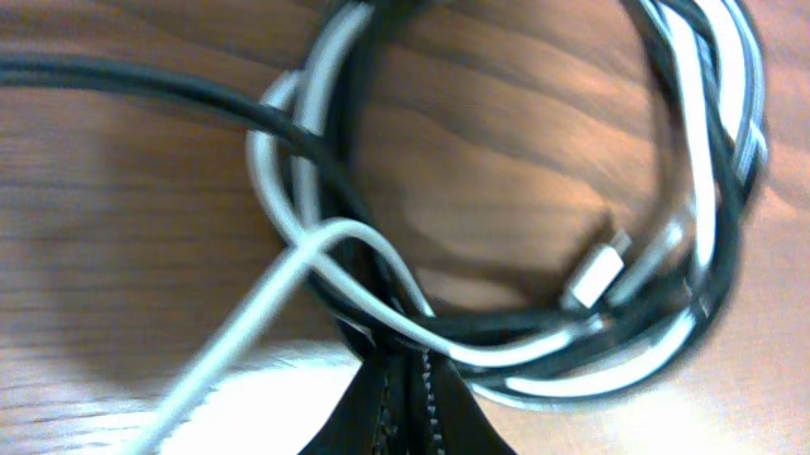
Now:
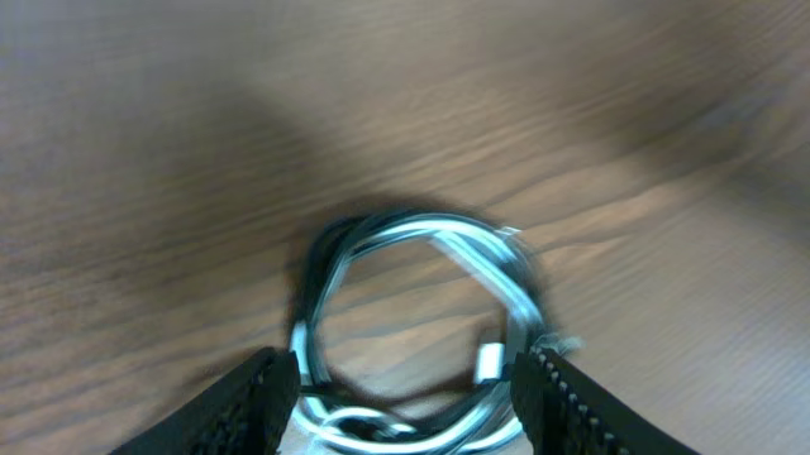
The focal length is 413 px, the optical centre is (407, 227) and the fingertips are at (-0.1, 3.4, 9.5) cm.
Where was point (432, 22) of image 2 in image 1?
out of view
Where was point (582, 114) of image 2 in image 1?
out of view
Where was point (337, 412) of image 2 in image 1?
[341, 223]
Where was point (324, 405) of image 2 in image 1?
[320, 191]
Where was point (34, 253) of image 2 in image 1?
out of view
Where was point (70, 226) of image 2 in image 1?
out of view
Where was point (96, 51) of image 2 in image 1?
out of view
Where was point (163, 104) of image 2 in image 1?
out of view
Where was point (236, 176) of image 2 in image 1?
out of view
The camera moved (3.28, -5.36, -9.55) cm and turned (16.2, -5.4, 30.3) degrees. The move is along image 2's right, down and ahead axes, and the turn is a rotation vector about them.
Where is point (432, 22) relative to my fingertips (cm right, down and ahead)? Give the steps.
In image 1: out of view, so can't triangulate
Depth ~ 24.5 cm
Right of the camera ~ 1.4 cm
Down from the camera ~ -12.3 cm
Offset = (right, down, depth) - fingertips = (1.4, -12.3, 24.5) - (-0.1, 3.4, 9.5) = (1.5, -15.7, 15.0) cm
Would the fingertips close on that exact spot? no
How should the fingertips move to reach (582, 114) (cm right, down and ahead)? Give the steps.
In image 1: out of view, so can't triangulate
Depth ~ 25.9 cm
Right of the camera ~ 11.1 cm
Down from the camera ~ -7.2 cm
Offset = (right, down, depth) - fingertips = (11.1, -7.2, 25.9) - (-0.1, 3.4, 9.5) = (11.2, -10.6, 16.4) cm
Would the fingertips close on that exact spot? no
